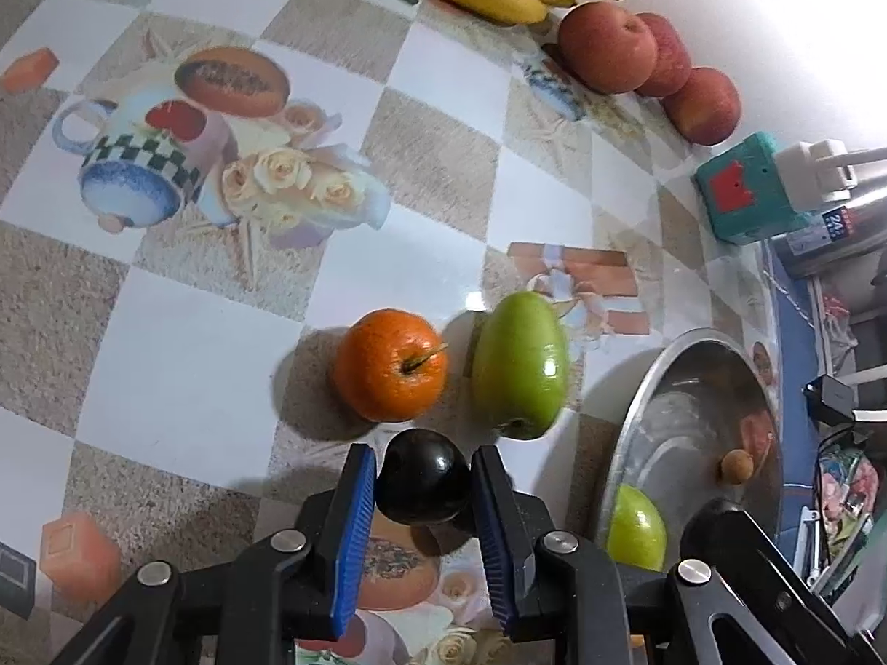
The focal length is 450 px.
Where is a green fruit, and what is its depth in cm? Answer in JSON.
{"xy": [521, 347], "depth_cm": 15.4}
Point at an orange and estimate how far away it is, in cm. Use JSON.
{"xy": [392, 356], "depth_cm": 13.5}
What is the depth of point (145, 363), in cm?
12.6
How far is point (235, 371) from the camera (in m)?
0.14
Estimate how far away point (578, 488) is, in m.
0.19
